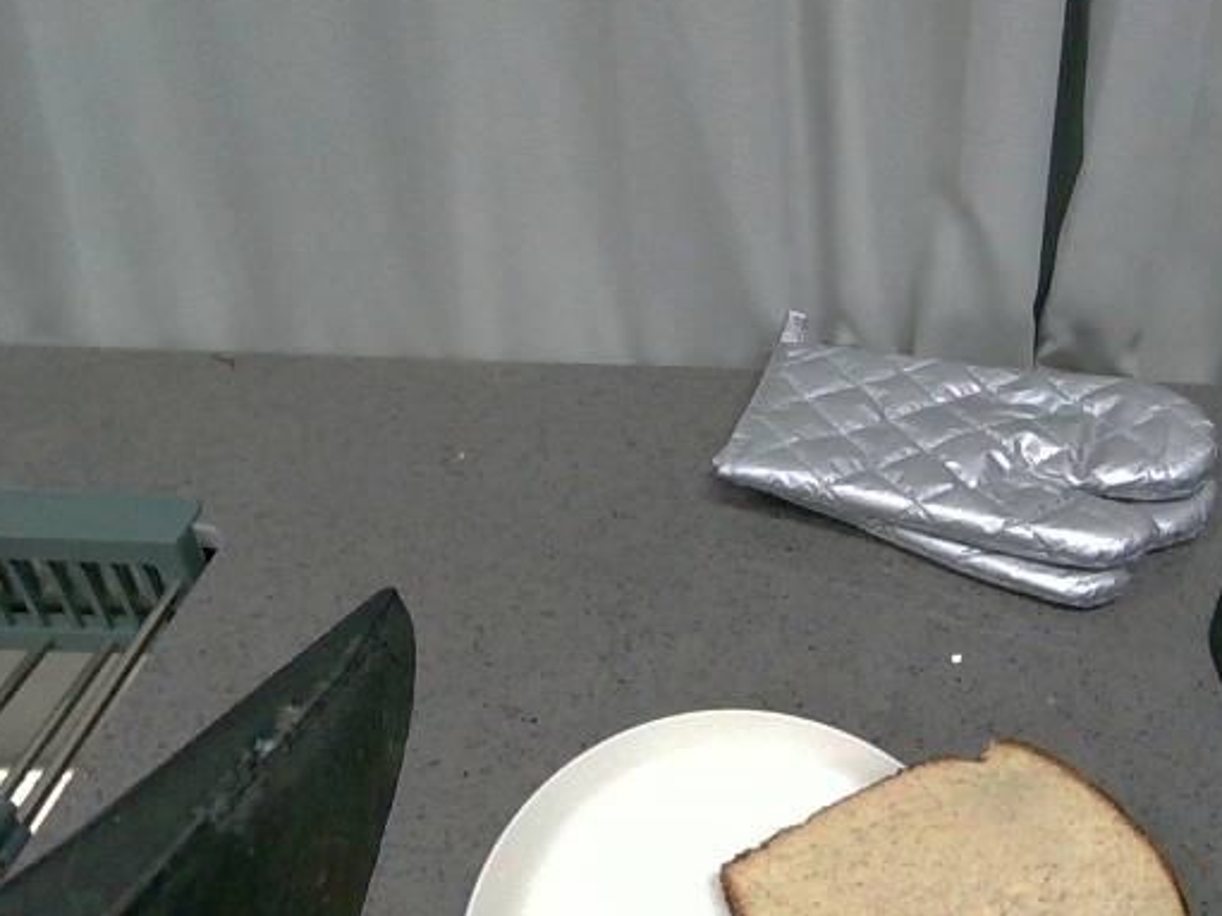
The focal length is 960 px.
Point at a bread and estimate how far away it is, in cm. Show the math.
Position in the image: (991, 876)
Edge pixels: (723, 869), (1170, 869)
Size in the image = 1170 − 723 = 447 px
Actual size ≈ 15.2 cm
Distance from the camera = focal length × actual size / size in the image = 960 × 15.2 / 447 = 32.6 cm
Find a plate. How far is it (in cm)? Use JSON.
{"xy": [599, 900], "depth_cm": 34.3}
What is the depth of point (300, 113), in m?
0.570
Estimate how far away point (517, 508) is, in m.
0.524
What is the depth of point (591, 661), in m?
0.436
